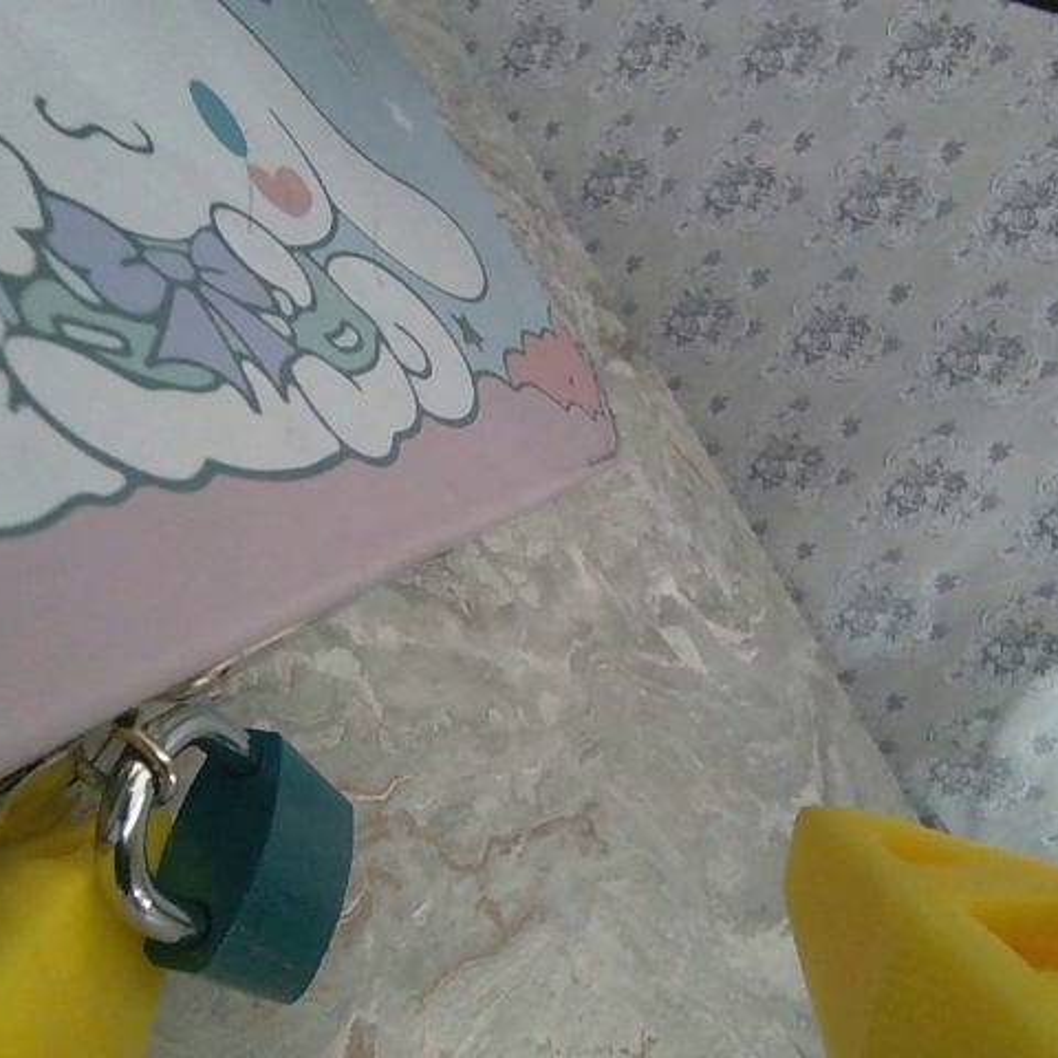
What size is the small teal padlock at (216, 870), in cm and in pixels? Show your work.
Actual span ≈ 2.5 cm
Opposite edges: (186, 971), (258, 733)
Apparent span = sqrt((258 - 186)^2 + (971 - 733)^2) = 249 px
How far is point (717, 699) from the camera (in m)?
0.341
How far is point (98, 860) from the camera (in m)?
0.075
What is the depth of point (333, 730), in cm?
16.3
